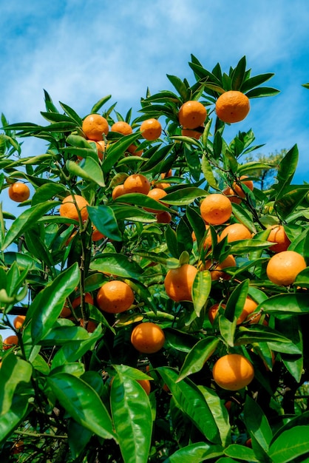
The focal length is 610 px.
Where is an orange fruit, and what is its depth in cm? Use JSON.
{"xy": [233, 372], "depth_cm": 83.8}
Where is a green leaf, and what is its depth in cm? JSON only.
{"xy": [191, 403], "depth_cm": 83.3}
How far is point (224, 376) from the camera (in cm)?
84.6
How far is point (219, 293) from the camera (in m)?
1.002
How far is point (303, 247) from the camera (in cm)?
94.3
